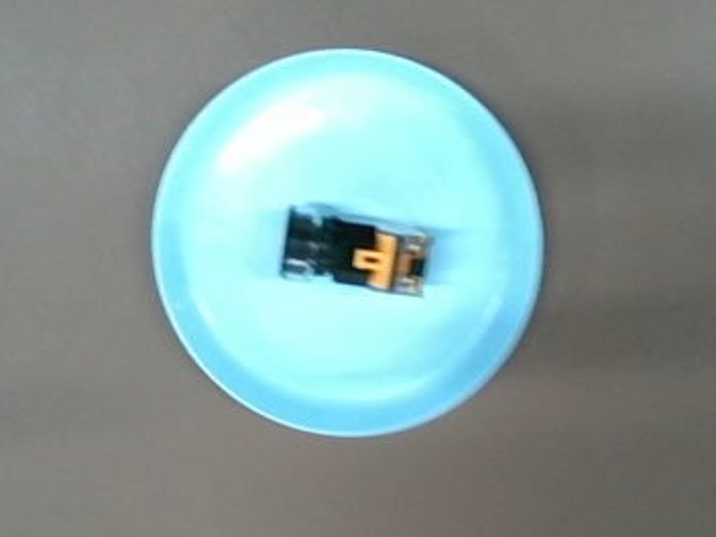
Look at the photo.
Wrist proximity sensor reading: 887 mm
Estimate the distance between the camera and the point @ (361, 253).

Roughly 35.9 cm.

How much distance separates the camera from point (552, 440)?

Roughly 40.9 cm.

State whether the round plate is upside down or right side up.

Right side up.

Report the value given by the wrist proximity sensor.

The wrist proximity sensor reads 887 mm.

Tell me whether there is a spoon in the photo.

No, there isn't.

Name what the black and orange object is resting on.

A light blue plate.

